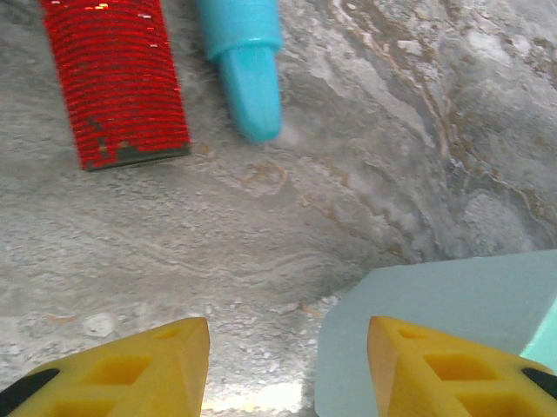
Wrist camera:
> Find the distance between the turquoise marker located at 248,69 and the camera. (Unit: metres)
Depth: 0.132 metres.
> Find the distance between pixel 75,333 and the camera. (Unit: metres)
Depth: 0.136 metres.
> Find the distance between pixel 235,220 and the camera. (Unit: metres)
Depth: 0.159 metres.
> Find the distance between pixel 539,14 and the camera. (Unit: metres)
Depth: 0.229 metres.
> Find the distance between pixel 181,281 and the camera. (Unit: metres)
Depth: 0.151 metres.
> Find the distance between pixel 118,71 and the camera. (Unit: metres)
Depth: 0.105 metres.
